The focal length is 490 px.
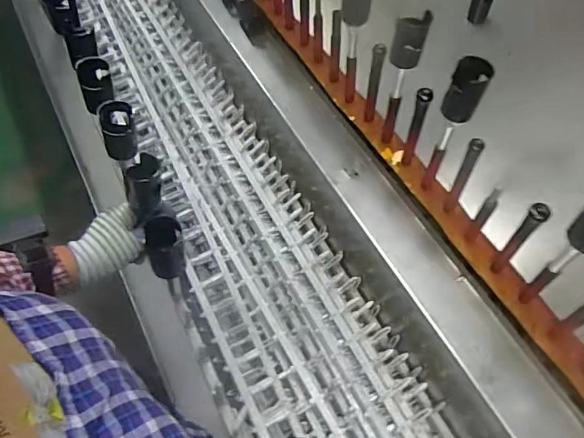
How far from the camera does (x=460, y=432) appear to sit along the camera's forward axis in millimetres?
698

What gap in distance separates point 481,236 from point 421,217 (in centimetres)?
9.2

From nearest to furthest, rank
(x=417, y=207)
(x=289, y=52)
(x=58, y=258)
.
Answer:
(x=58, y=258), (x=417, y=207), (x=289, y=52)

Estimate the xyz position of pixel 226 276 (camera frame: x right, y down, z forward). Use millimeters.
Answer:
(-108, 95, 807)

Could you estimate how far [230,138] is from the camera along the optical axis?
3.110 feet

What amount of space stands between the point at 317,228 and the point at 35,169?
1.402 m

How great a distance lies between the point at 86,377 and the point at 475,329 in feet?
1.592

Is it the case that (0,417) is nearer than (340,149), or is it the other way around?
(0,417)

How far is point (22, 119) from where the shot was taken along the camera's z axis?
172.2 centimetres

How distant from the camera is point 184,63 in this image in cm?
104.8

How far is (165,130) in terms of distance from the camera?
3.220 ft

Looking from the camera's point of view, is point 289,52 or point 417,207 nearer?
point 417,207

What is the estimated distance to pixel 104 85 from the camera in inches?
24.64

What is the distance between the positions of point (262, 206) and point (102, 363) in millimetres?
545

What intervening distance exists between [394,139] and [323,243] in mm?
208

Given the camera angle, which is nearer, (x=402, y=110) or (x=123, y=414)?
(x=123, y=414)

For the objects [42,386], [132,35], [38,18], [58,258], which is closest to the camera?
[42,386]

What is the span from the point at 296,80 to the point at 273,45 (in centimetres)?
9.9

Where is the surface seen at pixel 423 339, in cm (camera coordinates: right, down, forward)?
(19.6, 18.1, 73.7)

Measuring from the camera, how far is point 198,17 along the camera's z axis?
43.41 inches

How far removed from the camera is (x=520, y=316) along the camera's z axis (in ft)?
2.068

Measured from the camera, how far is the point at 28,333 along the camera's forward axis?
0.322 meters

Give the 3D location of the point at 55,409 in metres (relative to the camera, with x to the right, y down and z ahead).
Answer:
(-0.139, 0.113, 0.291)
